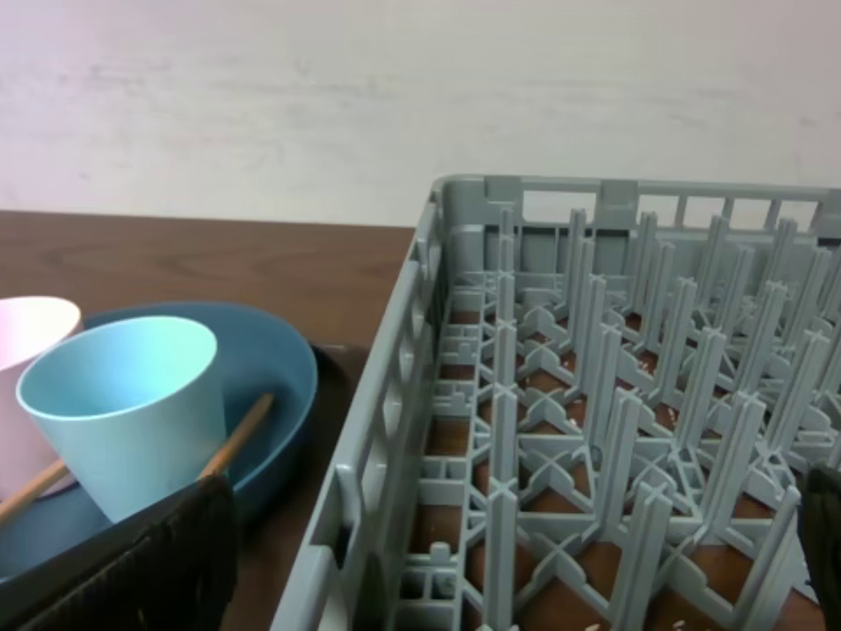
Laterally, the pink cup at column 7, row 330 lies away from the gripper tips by 261 mm to the left.
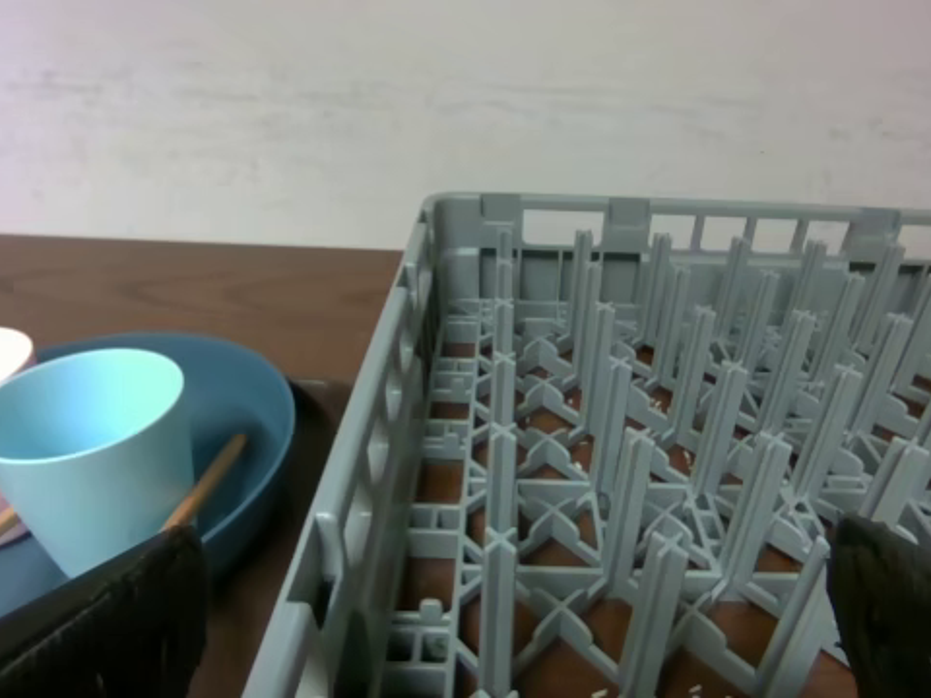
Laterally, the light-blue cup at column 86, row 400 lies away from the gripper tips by 189 mm to the left.
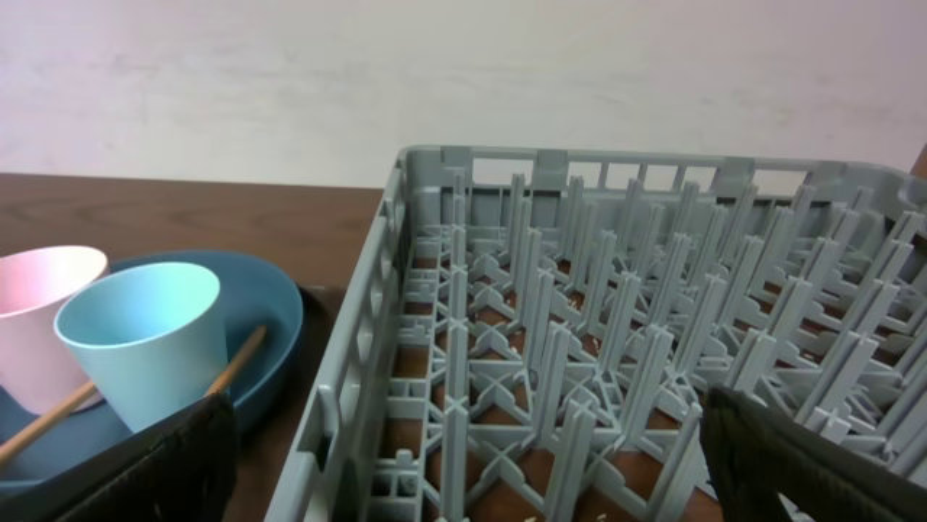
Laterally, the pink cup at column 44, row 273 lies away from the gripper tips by 262 mm to the left.
